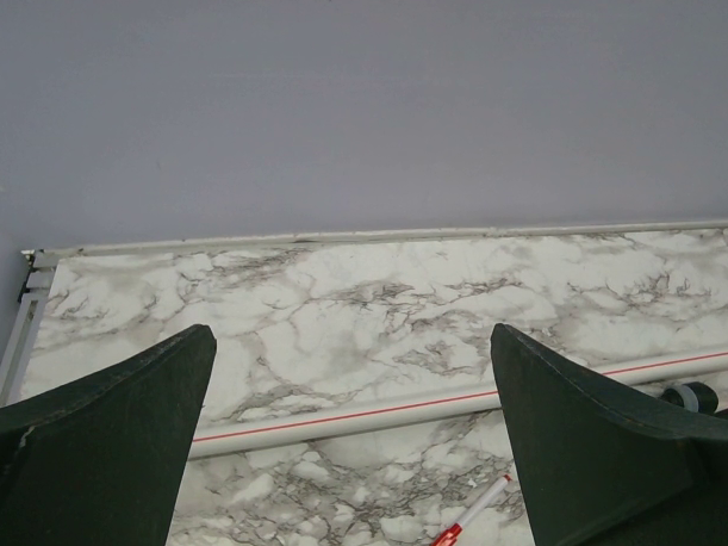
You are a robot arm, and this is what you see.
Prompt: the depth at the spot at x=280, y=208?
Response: About 22.8 inches.

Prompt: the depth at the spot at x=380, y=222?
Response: About 24.6 inches.

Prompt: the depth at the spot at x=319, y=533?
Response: About 17.0 inches.

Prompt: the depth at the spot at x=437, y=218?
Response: About 24.7 inches.

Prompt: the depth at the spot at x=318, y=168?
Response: About 20.9 inches.

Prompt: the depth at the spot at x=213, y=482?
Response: About 17.8 inches.

